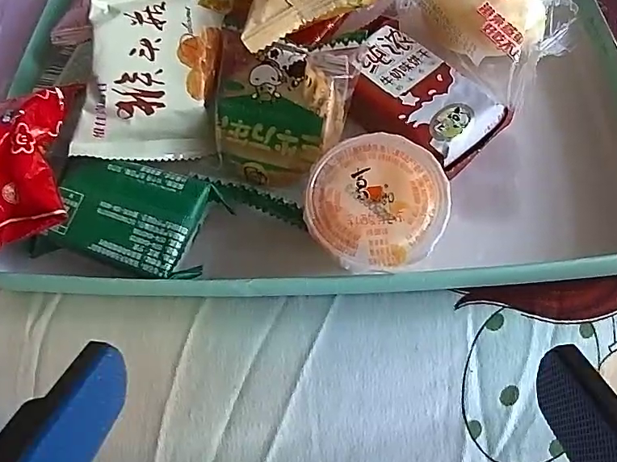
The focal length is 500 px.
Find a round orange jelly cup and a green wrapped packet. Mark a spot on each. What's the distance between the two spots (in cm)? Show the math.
Round orange jelly cup: pixel (379, 201), depth ≈ 16.0 cm
Green wrapped packet: pixel (132, 225), depth ≈ 17.4 cm
Offset in the image plane ≈ 8.9 cm
Depth offset = 17.4 - 16.0 = 1.4 cm
Straight-line distance = √(offset in the image plane² + depth offset²) = √(8.9² + 1.4²) = 9.0 cm
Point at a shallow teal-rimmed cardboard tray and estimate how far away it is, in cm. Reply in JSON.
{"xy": [600, 19], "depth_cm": 20.8}
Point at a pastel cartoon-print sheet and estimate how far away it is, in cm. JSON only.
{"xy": [318, 439], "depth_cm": 16.0}
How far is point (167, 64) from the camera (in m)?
0.187
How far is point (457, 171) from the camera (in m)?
0.194
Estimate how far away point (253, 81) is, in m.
0.184
